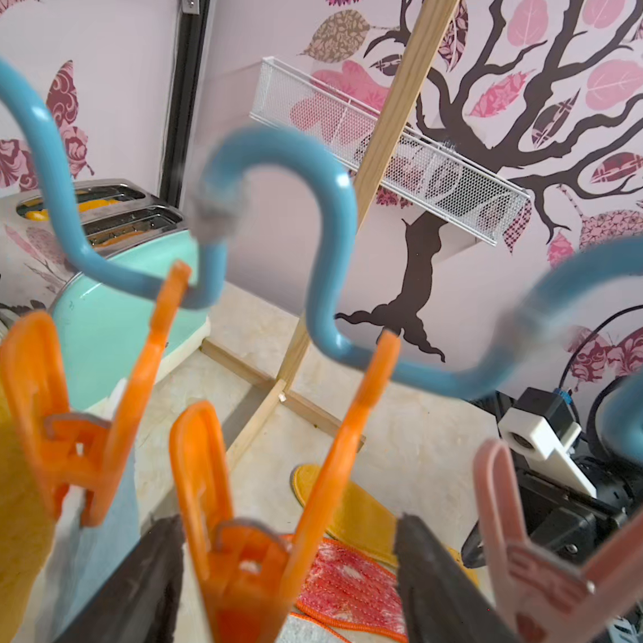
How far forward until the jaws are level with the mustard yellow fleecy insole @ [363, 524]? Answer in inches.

9.5

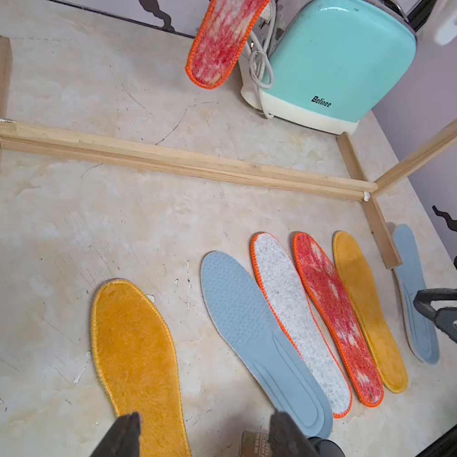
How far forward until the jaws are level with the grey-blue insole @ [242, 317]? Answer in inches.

9.5

